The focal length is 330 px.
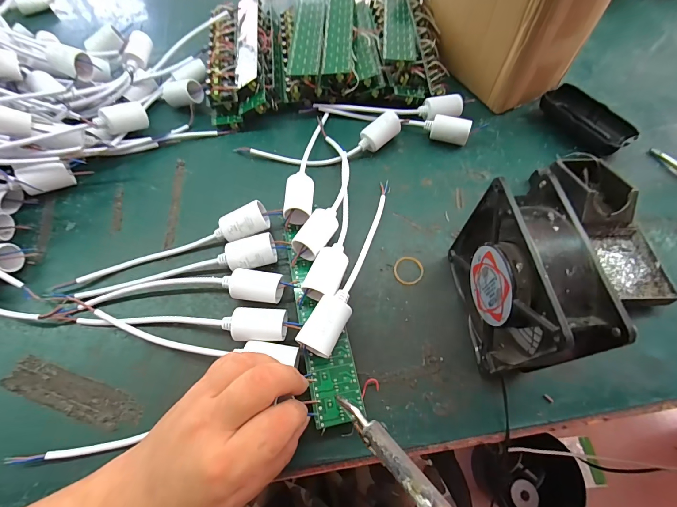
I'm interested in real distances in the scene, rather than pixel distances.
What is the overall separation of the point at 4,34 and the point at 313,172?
438 mm

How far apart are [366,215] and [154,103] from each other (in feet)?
1.077

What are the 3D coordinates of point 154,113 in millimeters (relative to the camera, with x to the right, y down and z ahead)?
(-240, -183, 426)

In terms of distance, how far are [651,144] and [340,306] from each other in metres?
0.451

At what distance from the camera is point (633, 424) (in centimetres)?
95.6

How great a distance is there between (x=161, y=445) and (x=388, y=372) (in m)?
0.170

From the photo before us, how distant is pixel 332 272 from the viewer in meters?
0.284

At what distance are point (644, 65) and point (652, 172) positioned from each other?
0.798 feet

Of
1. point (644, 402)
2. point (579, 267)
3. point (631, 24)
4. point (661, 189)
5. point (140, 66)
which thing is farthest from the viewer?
point (631, 24)

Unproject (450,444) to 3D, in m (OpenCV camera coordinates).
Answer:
(0.087, 0.149, 0.253)

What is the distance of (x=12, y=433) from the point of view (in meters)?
0.259

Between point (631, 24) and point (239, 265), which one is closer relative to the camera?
point (239, 265)

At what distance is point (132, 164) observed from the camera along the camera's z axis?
391 millimetres

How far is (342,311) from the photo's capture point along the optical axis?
261mm

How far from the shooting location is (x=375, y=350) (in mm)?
284

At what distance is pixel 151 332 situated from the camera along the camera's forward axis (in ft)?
0.951

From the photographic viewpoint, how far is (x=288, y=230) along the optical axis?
1.060 ft

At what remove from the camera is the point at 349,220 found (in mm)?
321

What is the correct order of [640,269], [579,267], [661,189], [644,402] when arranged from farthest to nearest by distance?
[661,189] → [640,269] → [644,402] → [579,267]

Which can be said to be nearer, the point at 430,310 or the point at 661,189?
the point at 430,310

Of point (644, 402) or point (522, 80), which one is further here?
point (522, 80)

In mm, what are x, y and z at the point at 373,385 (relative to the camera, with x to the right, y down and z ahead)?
(29, 110, 270)

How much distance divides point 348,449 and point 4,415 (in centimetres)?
28.0
